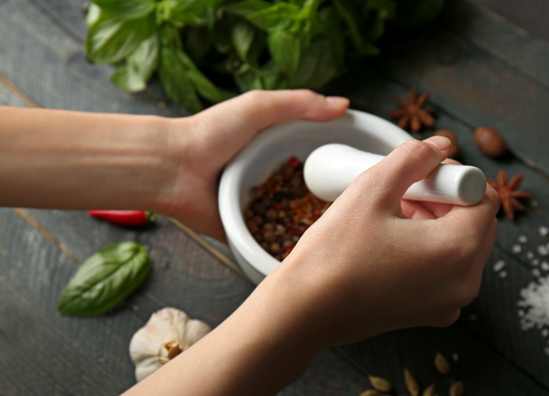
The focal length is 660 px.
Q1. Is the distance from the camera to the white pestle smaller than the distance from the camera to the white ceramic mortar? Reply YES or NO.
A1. YES.

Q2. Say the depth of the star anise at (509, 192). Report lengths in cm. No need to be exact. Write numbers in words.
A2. Forty-four centimetres.

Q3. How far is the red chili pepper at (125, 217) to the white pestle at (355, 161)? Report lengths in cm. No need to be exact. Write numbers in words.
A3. Eighteen centimetres.

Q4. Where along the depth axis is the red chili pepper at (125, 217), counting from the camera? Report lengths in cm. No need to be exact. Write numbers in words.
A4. Forty-seven centimetres.

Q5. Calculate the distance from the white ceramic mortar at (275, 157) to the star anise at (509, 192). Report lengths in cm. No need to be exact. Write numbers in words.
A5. Sixteen centimetres.

